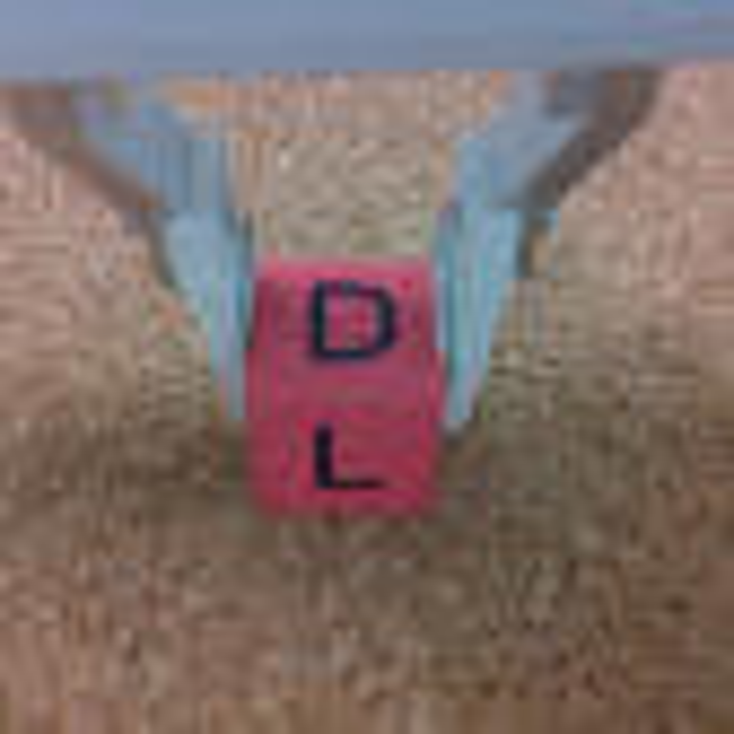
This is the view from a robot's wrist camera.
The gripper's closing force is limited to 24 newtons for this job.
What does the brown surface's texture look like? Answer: Speckled and grainy, like cork
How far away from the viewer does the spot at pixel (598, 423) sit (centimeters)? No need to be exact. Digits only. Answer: 20
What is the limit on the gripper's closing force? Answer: The closing force is limited to 24 newtons.
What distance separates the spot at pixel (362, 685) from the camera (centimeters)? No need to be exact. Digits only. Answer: 16
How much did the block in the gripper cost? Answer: The photo can't show what the block cost, so I can't tell.
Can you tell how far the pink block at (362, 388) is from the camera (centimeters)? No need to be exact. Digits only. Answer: 16
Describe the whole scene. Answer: A grey two-fingered gripper reaches in from the top of the view, with a pinkish-red block marked with black letters between its fingers. Below is a speckled brown surface that looks like cork, and nothing else is on it in view.
